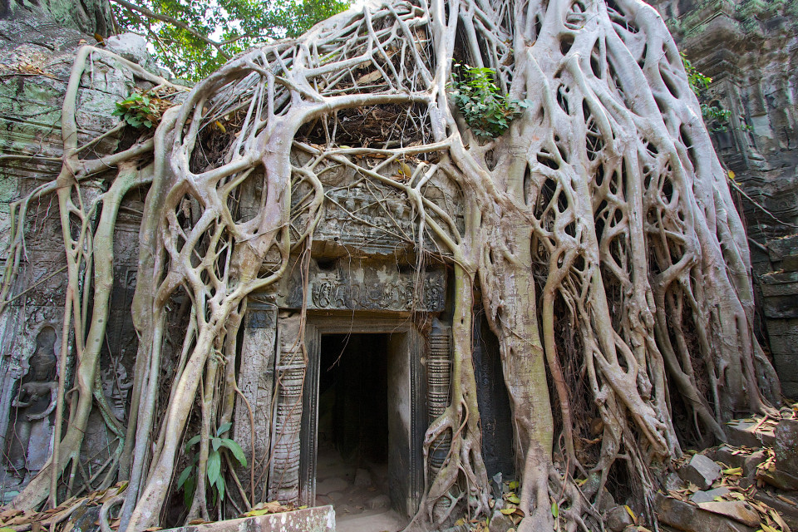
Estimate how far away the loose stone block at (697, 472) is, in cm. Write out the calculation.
Edges: (683, 465), (710, 487)
Physical span ≈ 23.8 cm
Apparent span = √((710 - 683)² + (487 - 465)²) = 35 px
Focal length ≈ 400 px
Distance = focal length × physical span / apparent span = 400 × 23.8 / 35 = 272.0 cm
